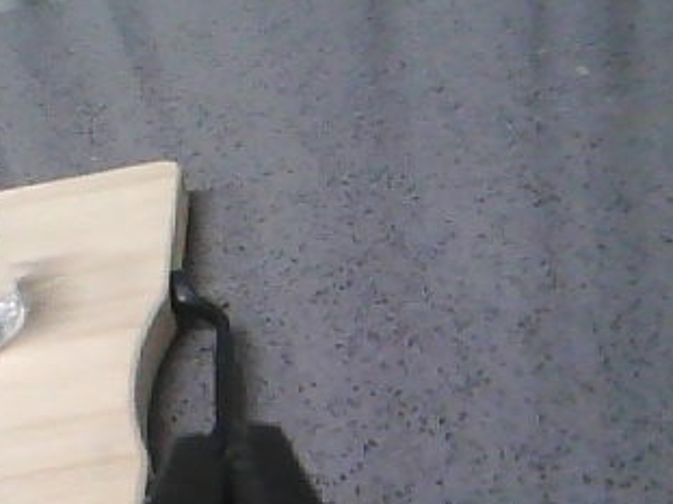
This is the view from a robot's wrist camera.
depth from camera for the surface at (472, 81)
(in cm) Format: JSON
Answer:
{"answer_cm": 49.7}
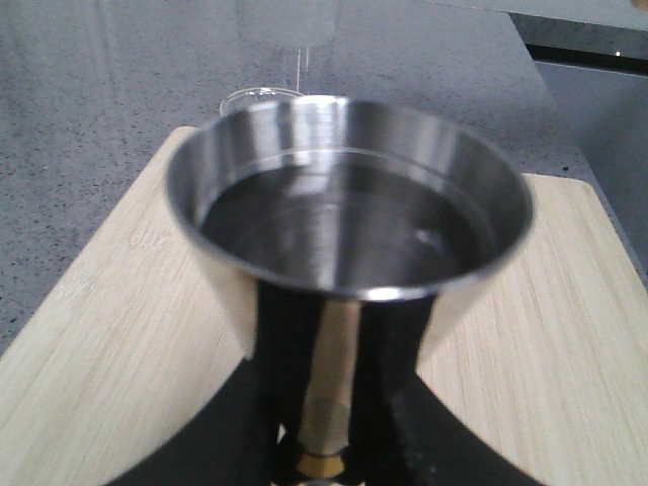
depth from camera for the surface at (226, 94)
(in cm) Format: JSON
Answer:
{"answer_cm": 41.9}
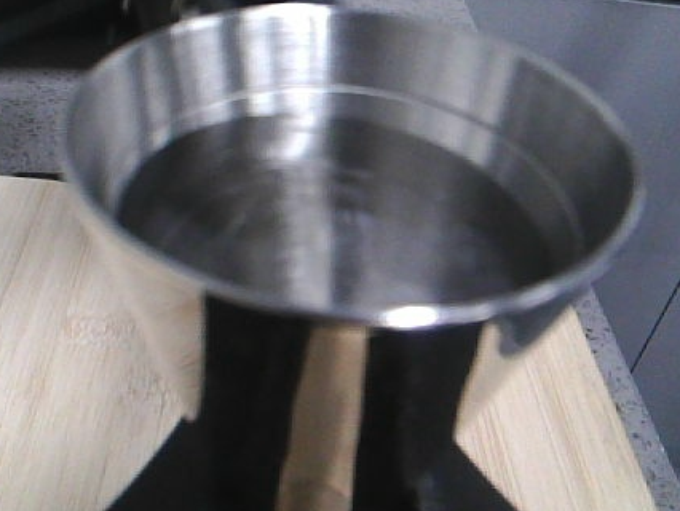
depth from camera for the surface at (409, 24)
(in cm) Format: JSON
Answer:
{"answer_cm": 9.8}
